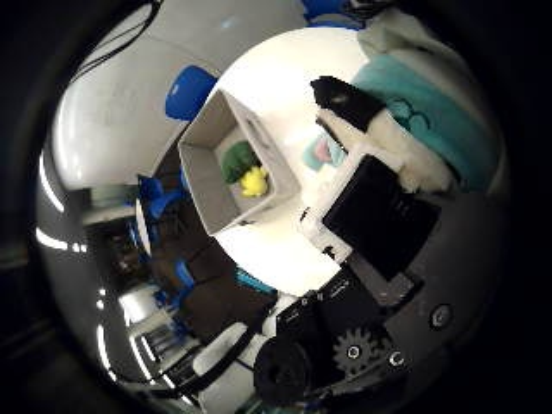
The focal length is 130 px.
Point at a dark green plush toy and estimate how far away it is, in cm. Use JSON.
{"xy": [240, 157], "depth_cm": 31.8}
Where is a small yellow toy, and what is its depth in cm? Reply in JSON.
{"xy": [254, 183], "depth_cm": 36.0}
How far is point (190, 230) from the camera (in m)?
2.191
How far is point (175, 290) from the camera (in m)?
3.441
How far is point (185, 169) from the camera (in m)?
0.332
